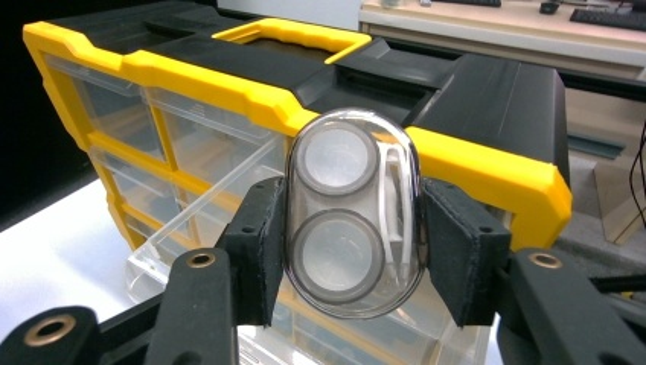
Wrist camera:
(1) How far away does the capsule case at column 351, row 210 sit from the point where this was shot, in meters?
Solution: 0.09 m.
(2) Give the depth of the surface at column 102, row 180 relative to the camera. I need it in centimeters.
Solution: 36 cm.
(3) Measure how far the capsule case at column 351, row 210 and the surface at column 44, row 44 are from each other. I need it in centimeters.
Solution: 30 cm.
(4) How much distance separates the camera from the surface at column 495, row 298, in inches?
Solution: 3 in.
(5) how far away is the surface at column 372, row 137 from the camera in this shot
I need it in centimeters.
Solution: 10 cm.
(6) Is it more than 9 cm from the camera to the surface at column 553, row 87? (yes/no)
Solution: Yes.
